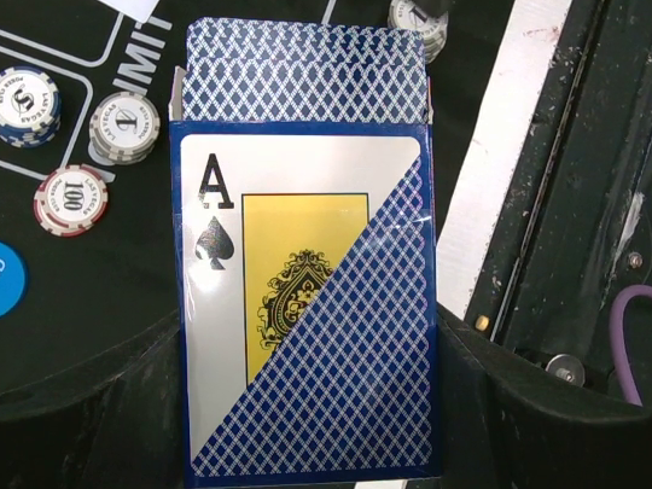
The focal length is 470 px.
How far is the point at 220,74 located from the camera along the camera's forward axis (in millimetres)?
116

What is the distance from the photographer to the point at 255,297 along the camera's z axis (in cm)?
11.2

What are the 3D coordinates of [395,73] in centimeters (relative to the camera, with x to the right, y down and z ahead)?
(1.7, -4.3, 11.8)

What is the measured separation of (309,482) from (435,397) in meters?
0.036

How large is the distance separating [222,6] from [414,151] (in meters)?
0.260

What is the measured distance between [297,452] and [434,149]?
0.849ft

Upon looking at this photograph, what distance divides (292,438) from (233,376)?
0.068 feet

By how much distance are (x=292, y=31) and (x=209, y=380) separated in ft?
0.289

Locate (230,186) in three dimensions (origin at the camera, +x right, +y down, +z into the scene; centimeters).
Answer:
(-2.3, -1.4, 11.3)

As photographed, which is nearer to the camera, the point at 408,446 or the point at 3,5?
the point at 408,446

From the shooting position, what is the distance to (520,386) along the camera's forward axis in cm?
7.5

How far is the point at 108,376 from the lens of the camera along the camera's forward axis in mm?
81

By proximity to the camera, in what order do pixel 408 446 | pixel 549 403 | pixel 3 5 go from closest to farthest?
pixel 549 403 → pixel 408 446 → pixel 3 5

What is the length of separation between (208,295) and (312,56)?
2.50 inches

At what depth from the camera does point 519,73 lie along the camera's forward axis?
13.30 inches

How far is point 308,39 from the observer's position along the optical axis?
119 mm

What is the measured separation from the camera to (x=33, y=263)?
0.300m

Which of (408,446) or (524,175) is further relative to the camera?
(524,175)

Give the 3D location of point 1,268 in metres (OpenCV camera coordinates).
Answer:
(-0.201, 0.015, 0.294)

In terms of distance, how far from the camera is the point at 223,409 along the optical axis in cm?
11.1

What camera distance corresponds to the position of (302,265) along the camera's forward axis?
11.3 cm

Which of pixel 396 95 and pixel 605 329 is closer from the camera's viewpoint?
pixel 396 95

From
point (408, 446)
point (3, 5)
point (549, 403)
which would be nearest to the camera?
point (549, 403)
